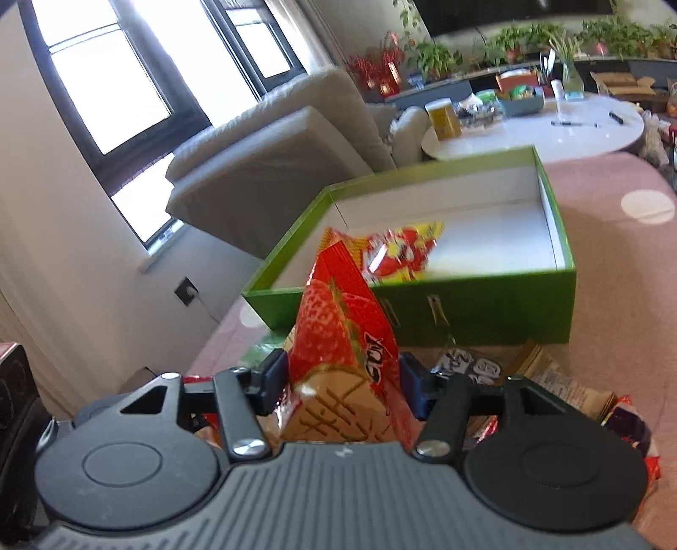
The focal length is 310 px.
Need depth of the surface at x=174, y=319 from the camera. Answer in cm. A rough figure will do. Estimated at 109 cm.
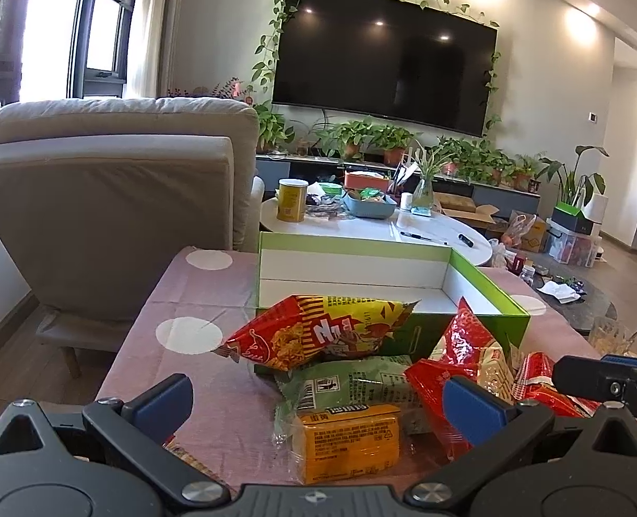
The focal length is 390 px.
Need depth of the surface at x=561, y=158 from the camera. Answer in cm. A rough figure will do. Estimated at 296 cm.
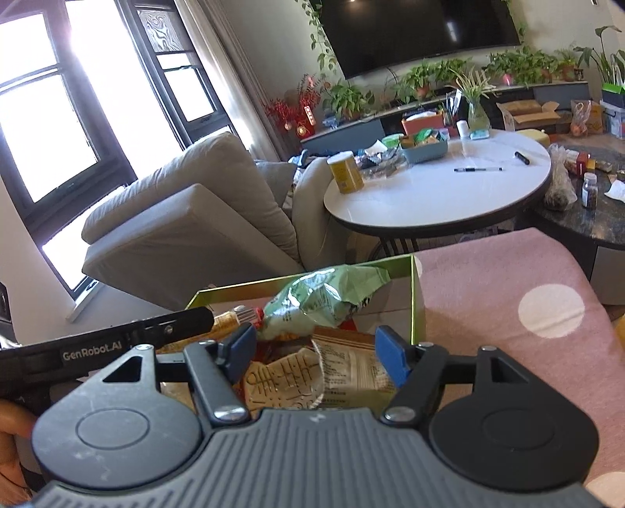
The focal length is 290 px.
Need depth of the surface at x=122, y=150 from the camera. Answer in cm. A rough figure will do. Estimated at 118 cm.
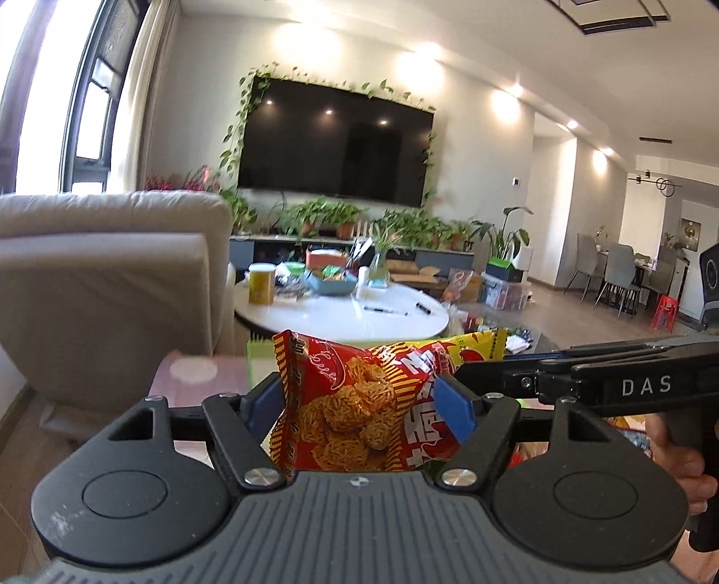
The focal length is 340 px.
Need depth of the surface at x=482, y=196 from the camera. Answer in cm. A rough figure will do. Estimated at 321 cm.
